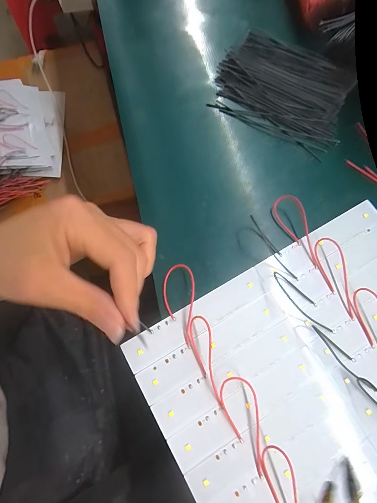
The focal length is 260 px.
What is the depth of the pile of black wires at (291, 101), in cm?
25.4
